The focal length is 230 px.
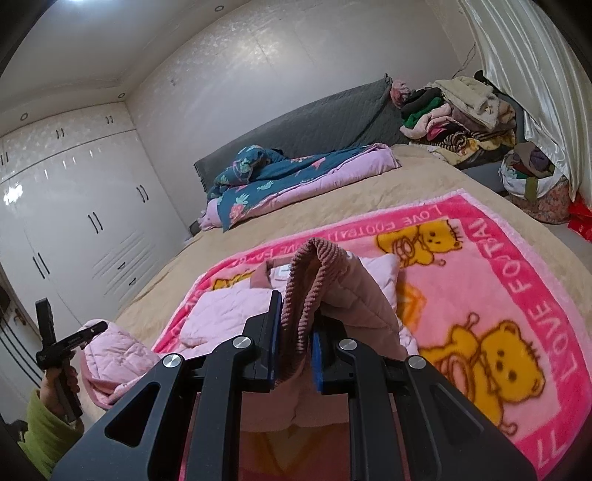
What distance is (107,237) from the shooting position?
1729 mm

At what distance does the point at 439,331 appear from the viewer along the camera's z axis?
0.935 feet

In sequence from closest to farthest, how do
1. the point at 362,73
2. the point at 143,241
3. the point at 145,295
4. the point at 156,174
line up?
the point at 145,295 < the point at 362,73 < the point at 143,241 < the point at 156,174

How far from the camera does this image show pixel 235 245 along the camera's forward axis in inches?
45.53

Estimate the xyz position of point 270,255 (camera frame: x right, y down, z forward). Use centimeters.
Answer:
(-8.5, 4.5, 79.5)

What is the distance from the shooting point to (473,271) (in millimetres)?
340

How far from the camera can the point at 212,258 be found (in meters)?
1.147

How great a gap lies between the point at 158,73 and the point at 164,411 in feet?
10.702

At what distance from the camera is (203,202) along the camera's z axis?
260.1 cm

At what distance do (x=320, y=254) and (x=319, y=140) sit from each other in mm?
1970

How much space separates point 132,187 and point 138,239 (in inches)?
25.26

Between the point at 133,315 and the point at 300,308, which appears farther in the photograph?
the point at 133,315

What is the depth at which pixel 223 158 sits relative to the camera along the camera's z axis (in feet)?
6.909

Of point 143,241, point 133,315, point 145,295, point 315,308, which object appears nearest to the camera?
point 315,308

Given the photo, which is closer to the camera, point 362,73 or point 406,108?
point 406,108

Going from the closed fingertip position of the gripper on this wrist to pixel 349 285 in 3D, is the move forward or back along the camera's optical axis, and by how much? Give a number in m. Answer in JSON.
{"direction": "back", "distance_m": 0.023}

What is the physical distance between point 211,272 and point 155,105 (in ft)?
8.517

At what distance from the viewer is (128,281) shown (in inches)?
73.32

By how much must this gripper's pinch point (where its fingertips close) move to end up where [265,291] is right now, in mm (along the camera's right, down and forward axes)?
(-66, 71, 360)

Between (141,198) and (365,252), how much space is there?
2688mm

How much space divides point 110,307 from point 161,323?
5.078 feet

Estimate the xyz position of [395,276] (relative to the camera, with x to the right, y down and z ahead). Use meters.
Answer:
(0.186, 0.063, 0.388)

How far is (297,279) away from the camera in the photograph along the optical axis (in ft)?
0.321

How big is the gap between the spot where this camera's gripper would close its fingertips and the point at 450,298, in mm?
343

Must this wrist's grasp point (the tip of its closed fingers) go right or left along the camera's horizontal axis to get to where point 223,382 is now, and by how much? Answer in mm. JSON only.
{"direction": "left", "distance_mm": 23}

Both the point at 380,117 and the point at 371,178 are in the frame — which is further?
the point at 380,117

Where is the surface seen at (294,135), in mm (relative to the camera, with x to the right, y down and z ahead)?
(-4, -963, 1884)
